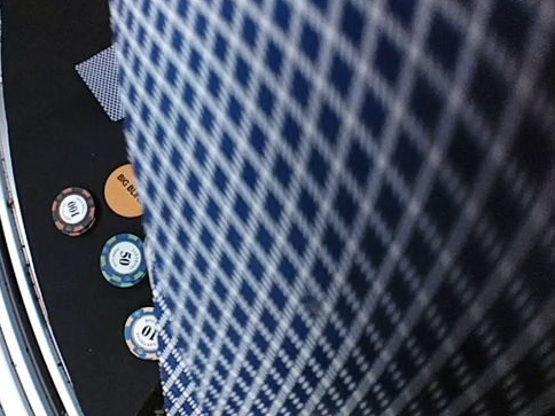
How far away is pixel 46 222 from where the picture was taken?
0.976 feet

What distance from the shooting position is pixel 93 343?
0.28 metres

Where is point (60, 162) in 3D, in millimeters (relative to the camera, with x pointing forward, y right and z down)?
(314, -196, -40)

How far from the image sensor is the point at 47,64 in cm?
33.7

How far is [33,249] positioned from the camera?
0.29 m

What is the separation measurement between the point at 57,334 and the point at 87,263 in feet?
0.22

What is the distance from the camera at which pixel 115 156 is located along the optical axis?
0.33 m

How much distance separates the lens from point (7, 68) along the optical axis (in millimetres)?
326

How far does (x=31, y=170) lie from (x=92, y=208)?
0.251 ft

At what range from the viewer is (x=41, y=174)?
1.008ft

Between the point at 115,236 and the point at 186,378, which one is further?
the point at 115,236

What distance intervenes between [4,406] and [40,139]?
0.809 ft

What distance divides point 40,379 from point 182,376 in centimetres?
30.1

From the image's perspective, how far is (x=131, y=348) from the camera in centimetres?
27.2

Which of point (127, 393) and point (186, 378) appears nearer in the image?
point (186, 378)

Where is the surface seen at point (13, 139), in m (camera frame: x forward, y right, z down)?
(0.310, -0.252, -0.063)

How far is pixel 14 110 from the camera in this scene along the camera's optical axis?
0.32 metres

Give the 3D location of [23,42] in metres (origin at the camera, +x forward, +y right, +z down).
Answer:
(0.338, -0.278, -0.179)

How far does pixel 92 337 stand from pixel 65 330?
24 mm
